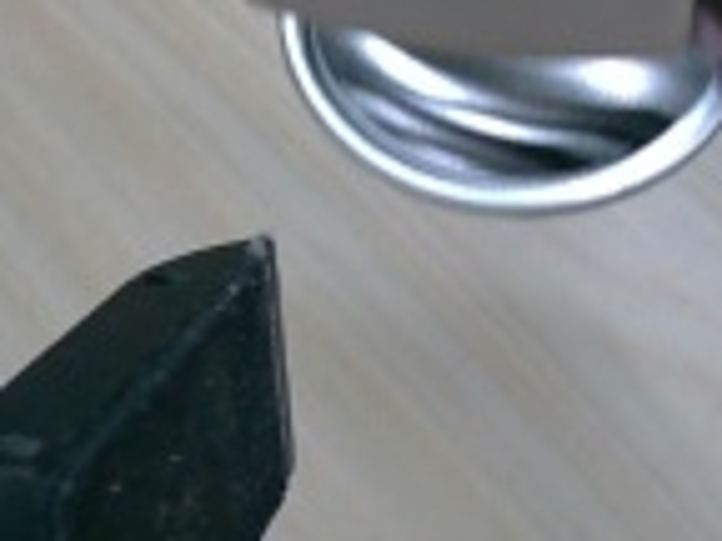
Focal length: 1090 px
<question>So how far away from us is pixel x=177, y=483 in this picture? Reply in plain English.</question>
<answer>The z-distance from the camera to pixel x=177, y=483 is 0.081 m.</answer>
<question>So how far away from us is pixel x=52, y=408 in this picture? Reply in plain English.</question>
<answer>The z-distance from the camera to pixel x=52, y=408 is 0.076 m.</answer>
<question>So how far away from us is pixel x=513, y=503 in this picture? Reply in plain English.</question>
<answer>The z-distance from the camera to pixel x=513, y=503 is 0.281 m.</answer>
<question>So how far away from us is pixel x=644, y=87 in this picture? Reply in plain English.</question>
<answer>The z-distance from the camera to pixel x=644, y=87 is 0.318 m.</answer>
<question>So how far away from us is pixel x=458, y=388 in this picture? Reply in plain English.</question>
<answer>The z-distance from the camera to pixel x=458, y=388 is 0.294 m.</answer>
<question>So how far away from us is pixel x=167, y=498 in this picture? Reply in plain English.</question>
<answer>The z-distance from the camera to pixel x=167, y=498 is 0.081 m.</answer>
